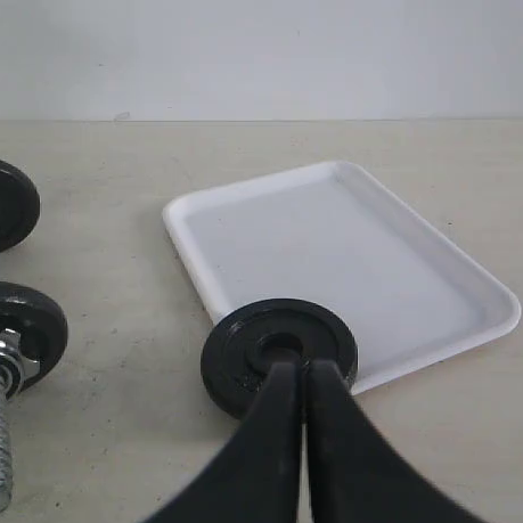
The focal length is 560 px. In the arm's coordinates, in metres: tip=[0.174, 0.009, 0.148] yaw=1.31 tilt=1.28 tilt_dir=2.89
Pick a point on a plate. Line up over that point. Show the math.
Plate: pixel (243, 354)
Where the gripper would land: below the image
Offset right in the image ≈ -0.036 m
Offset up in the image ≈ 0.152 m
Image right, in the arm's axes = (cos(yaw), sin(yaw)) = (cos(1.31), sin(1.31)) = (0.258, 0.966)
Image up, in the arm's axes = (-sin(yaw), cos(yaw)) = (-0.966, 0.258)
Move = offset right * image right + offset up * image up = -0.036 * (0.258, 0.966) + 0.152 * (-0.966, 0.258) = (-0.156, 0.004) m
Goal = tip + move = (0.174, 0.009) + (-0.156, 0.004) = (0.018, 0.013) m
Distance to move = sqrt((-0.156)^2 + 0.004^2) = 0.156 m
Already lined up (within 0.02 m)? 0.156 >= 0.02, so no
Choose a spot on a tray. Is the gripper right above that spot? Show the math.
Tray: pixel (332, 244)
Where the gripper would land: below the image
Offset right in the image ≈ 0.023 m
Offset up in the image ≈ 0.298 m
Image right, in the arm's axes = (cos(yaw), sin(yaw)) = (cos(1.31), sin(1.31)) = (0.258, 0.966)
Image up, in the arm's axes = (-sin(yaw), cos(yaw)) = (-0.966, 0.258)
Move = offset right * image right + offset up * image up = 0.023 * (0.258, 0.966) + 0.298 * (-0.966, 0.258) = (-0.282, 0.099) m
Goal = tip + move = (0.174, 0.009) + (-0.282, 0.099) = (-0.108, 0.108) m
Distance to move = sqrt((-0.282)^2 + 0.099^2) = 0.299 m
Lined up (within 0.02 m)? 0.299 >= 0.02, so no
